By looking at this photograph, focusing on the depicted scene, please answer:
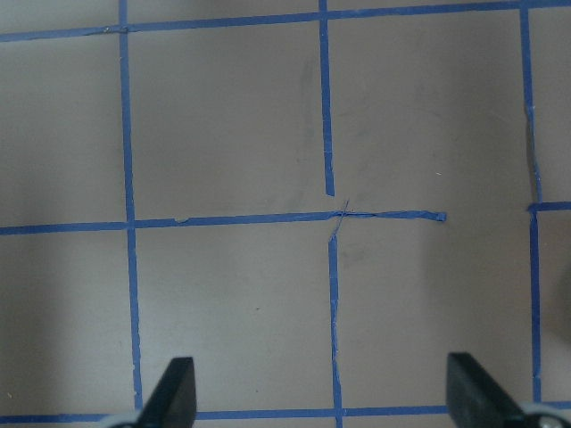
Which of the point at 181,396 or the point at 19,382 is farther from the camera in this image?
the point at 19,382

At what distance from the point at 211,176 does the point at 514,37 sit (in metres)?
0.394

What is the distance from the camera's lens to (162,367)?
1.677ft

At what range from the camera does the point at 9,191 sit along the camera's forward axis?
1.675 ft

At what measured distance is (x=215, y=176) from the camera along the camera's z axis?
50.1 centimetres

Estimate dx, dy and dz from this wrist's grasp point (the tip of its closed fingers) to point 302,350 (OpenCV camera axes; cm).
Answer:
(0.8, 10.7, 34.4)

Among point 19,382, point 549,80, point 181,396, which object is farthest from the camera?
point 19,382

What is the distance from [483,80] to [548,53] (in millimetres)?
82

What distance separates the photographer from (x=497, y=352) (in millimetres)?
497

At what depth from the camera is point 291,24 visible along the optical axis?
1.614ft

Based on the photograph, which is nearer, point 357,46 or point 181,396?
point 181,396

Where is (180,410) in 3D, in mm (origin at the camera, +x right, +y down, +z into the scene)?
(-32, 60, 127)

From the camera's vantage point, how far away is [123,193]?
1.659 ft

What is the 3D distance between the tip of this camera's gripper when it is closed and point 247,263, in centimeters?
34.8

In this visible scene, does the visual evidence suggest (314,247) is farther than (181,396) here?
Yes

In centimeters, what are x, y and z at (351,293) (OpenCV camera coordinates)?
(7.8, 9.5, 50.0)

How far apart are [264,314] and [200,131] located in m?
0.235

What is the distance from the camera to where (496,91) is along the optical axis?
486 mm

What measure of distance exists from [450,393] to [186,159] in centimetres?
42.0

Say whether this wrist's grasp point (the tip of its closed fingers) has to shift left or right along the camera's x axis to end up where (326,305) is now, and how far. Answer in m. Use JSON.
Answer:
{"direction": "right", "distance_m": 0.037}

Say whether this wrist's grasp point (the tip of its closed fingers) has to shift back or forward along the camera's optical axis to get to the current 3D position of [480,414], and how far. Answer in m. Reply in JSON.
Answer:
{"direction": "back", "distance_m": 0.041}

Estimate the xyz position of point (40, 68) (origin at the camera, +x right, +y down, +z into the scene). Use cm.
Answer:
(-30.0, -18.0, 50.4)

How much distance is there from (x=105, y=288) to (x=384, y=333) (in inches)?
13.56

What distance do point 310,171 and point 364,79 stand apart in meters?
0.126

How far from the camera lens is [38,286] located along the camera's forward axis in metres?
0.513

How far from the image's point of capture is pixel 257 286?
0.504 metres

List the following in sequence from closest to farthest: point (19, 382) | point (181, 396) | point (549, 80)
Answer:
point (181, 396) < point (549, 80) < point (19, 382)
